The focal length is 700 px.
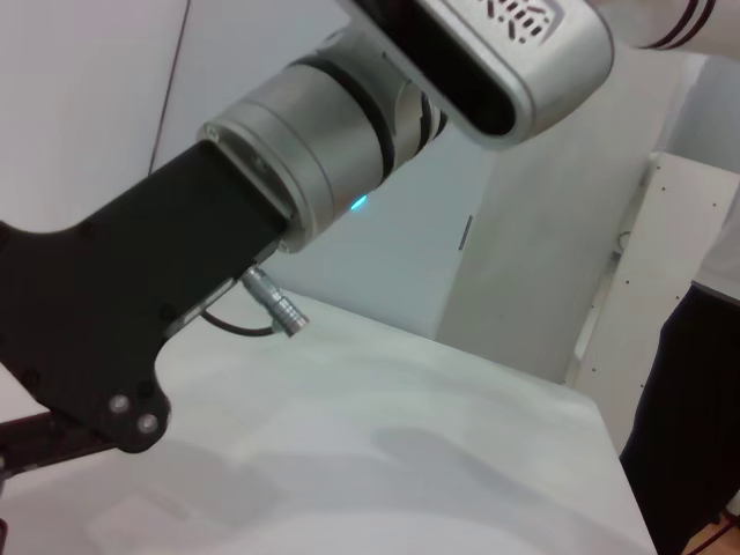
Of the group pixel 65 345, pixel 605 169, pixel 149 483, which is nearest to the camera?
pixel 65 345

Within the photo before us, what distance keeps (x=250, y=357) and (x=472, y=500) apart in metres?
0.227

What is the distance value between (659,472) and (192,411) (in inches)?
34.25

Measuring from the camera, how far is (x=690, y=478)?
106.5 cm

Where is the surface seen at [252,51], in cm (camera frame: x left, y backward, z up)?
(12.8, -82.4, 26.8)

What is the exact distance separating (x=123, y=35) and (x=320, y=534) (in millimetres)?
568

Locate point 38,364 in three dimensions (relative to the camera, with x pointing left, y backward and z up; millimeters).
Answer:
(99, -218, -26)

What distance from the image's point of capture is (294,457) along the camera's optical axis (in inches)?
17.50

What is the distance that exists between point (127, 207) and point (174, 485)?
0.197m

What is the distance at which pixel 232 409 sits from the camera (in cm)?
48.6

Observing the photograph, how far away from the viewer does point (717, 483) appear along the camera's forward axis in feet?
3.458

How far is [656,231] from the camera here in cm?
175.8

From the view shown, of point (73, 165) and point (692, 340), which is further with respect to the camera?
point (692, 340)

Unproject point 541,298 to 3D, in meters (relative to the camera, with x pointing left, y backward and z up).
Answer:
(-0.445, -1.755, -0.044)

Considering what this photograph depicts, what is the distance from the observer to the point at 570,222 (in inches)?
68.20

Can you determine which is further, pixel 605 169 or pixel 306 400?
pixel 605 169

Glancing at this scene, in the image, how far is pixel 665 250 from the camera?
1754 mm

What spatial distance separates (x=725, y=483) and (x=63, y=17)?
3.453ft

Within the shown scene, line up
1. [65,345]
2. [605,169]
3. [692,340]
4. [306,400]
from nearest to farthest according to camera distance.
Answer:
[65,345], [306,400], [692,340], [605,169]

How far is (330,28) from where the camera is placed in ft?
2.637

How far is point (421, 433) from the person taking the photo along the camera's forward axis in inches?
21.57

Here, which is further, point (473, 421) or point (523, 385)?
point (523, 385)

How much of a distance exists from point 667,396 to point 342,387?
26.74 inches
